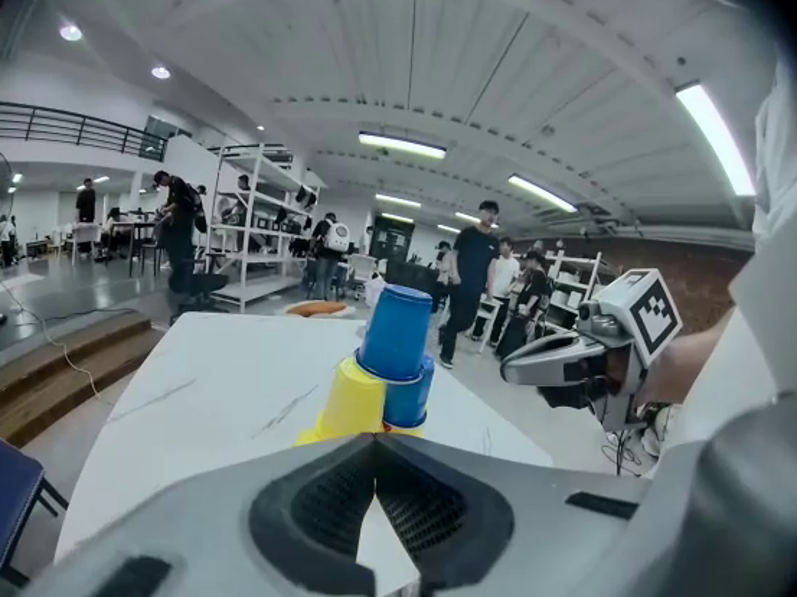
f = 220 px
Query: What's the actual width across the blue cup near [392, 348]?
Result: 53 mm
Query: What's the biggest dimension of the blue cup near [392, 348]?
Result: 80 mm
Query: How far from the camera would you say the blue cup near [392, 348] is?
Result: 185 mm
